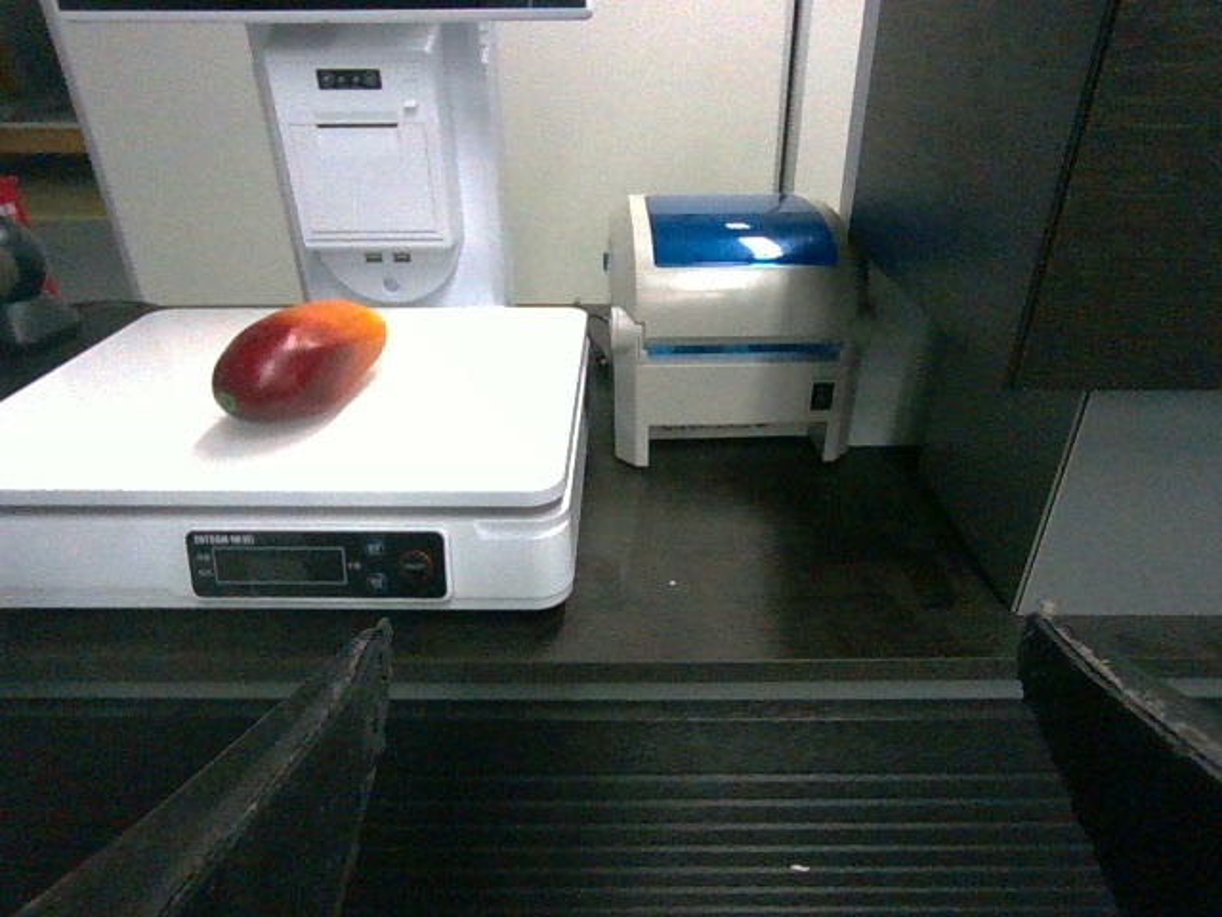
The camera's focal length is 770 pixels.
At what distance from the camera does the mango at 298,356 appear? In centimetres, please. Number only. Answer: 40.6
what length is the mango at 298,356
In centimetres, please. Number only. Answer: 9.4
